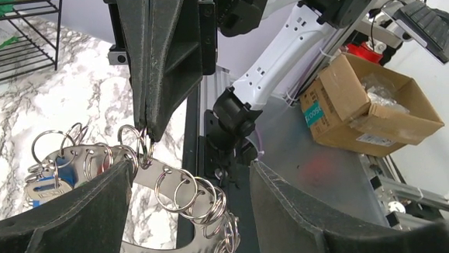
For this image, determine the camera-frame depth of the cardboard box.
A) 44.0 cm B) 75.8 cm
B)
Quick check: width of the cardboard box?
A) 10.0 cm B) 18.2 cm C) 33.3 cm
C)
